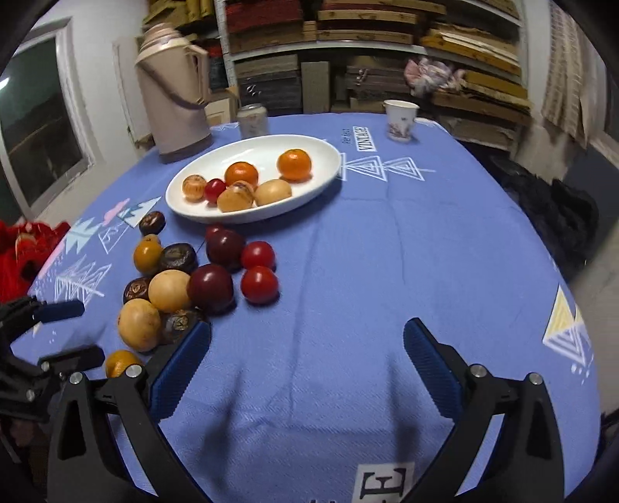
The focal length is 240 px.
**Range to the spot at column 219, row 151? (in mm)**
Roughly 388 mm

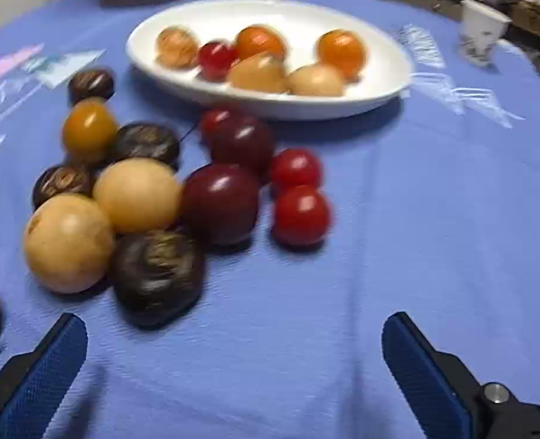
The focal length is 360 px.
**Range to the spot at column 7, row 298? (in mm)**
Roughly 143 mm

